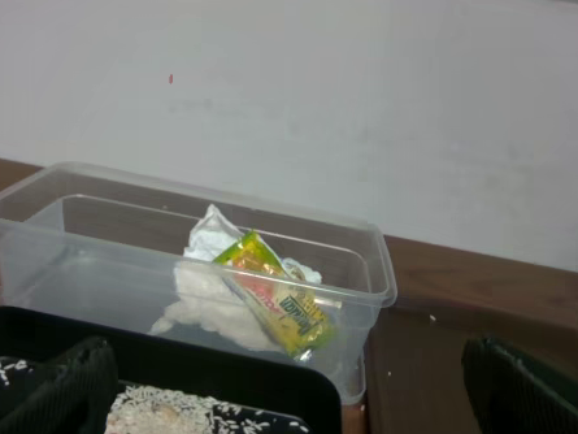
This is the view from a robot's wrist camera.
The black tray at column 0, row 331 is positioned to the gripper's left.
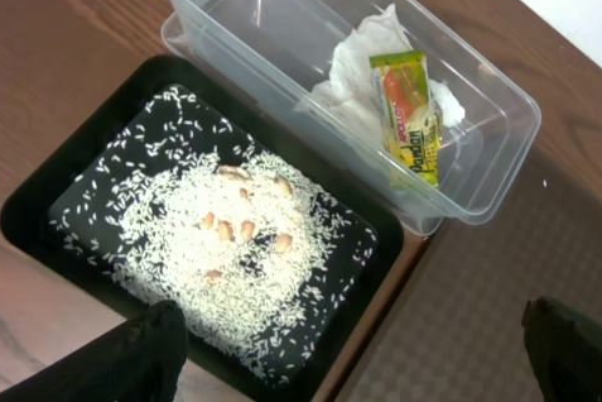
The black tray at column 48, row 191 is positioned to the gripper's left.
